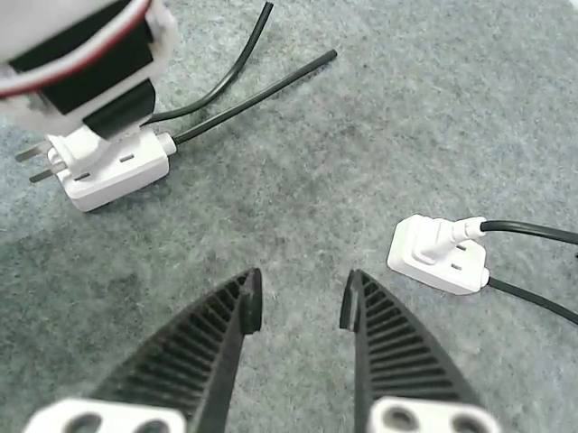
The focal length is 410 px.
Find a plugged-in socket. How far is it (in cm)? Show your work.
Location: (458, 272)
Edge pixels: (393, 240), (484, 267)
Apparent span = √((484 − 393)² + (267 − 240)²) = 95 px
Real span ≈ 5.0 cm
Distance from the camera = focal length × real span ÷ apparent span = 410 × 5.0 ÷ 95 = 21.6 cm
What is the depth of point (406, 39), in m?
0.30
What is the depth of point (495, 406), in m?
0.22
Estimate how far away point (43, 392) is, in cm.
17.6
